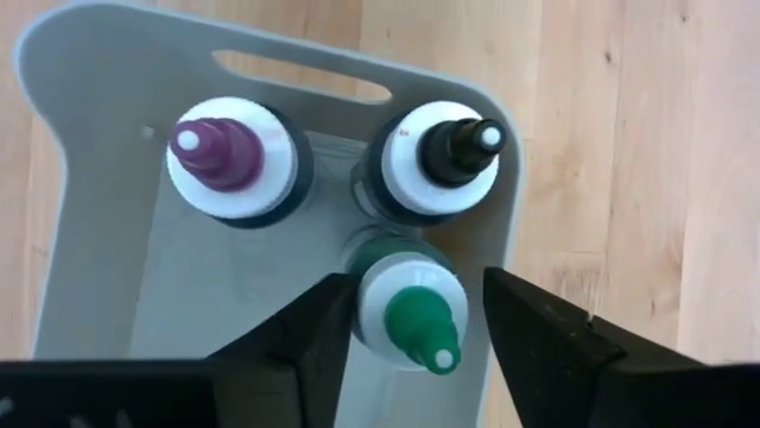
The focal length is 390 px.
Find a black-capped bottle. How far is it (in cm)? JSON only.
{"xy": [442, 161], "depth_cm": 7.9}
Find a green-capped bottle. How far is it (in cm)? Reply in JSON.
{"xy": [409, 312], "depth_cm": 8.2}
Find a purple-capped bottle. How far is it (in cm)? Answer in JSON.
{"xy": [229, 161], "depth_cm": 7.4}
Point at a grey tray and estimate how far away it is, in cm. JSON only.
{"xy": [82, 178], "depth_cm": 12.4}
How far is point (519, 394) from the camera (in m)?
0.085
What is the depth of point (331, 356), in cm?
8.0
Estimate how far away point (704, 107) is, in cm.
21.0
